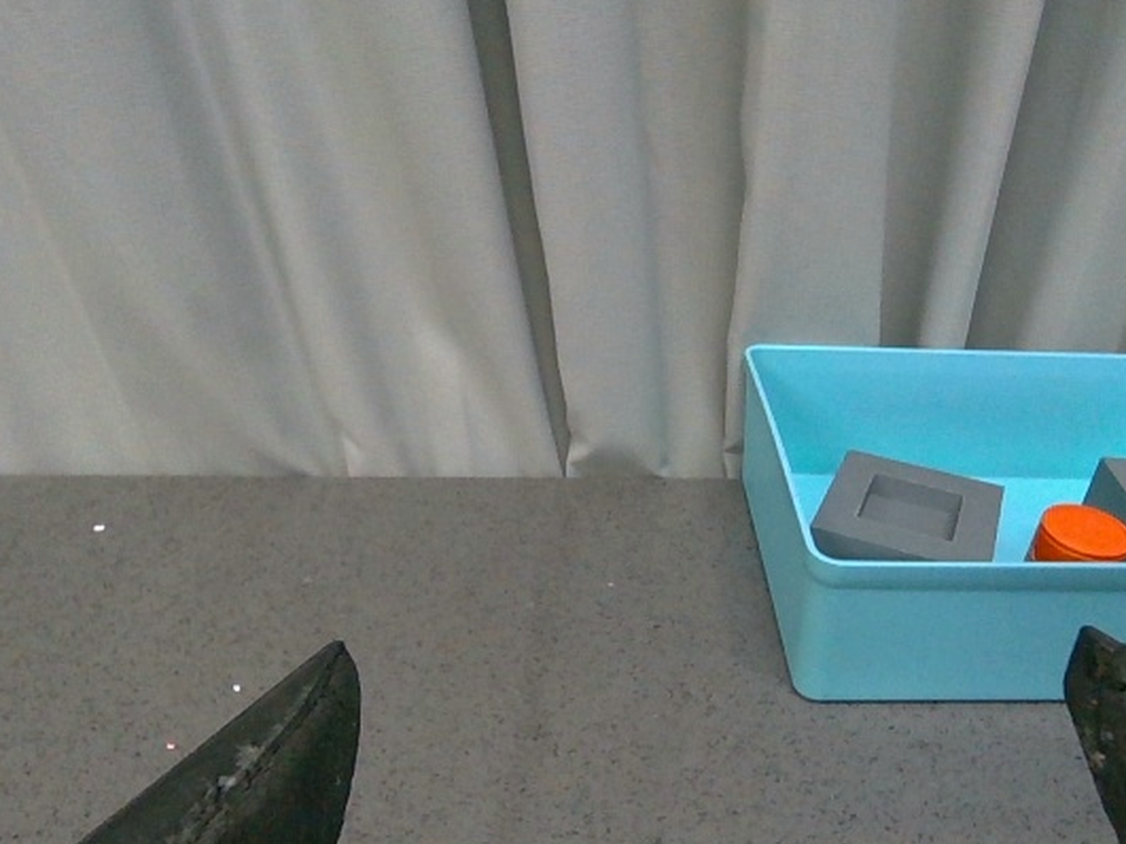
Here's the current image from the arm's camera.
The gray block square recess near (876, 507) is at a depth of 47cm.
